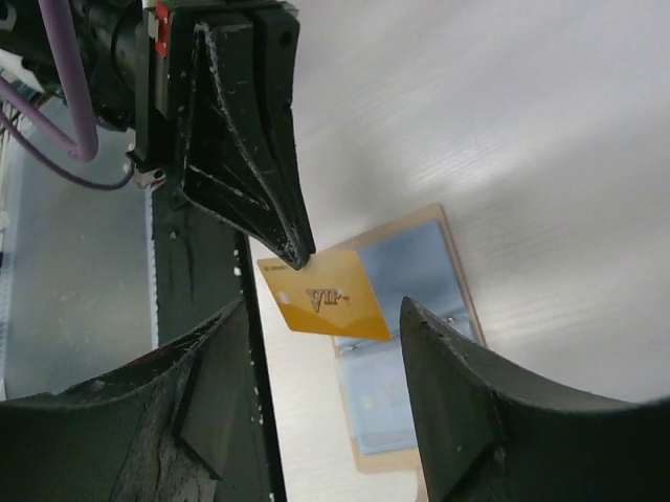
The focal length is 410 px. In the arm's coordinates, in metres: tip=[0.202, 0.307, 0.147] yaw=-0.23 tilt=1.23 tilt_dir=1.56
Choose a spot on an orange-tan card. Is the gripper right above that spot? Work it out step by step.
Orange-tan card: pixel (327, 298)
Spot straight below the gripper: (438, 339)
Error right in the image: about -0.035 m
Error up in the image: about 0.018 m
Image right, in the arm's axes = (cos(yaw), sin(yaw)) = (cos(-0.23), sin(-0.23)) = (0.974, -0.228)
Image up, in the arm's axes = (-sin(yaw), cos(yaw)) = (0.228, 0.974)
Move = error right * image right + error up * image up = -0.035 * (0.974, -0.228) + 0.018 * (0.228, 0.974) = (-0.030, 0.026) m
Goal = tip + move = (0.202, 0.307) + (-0.030, 0.026) = (0.172, 0.333) m
Distance to move = sqrt((-0.030)^2 + 0.026^2) = 0.040 m
Lined up (within 0.02 m)? 0.040 >= 0.02, so no
